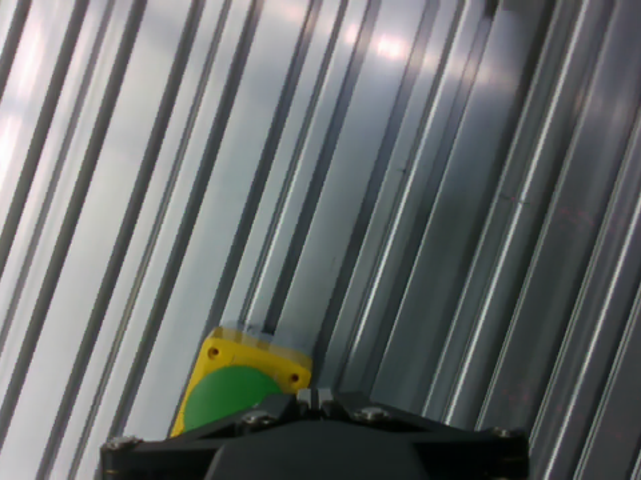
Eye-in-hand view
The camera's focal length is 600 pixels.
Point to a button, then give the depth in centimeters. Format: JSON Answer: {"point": [233, 391], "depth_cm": 32}
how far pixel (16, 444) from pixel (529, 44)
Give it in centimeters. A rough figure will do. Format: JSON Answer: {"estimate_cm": 46}
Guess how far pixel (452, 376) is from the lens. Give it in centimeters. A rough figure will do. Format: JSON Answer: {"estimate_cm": 43}
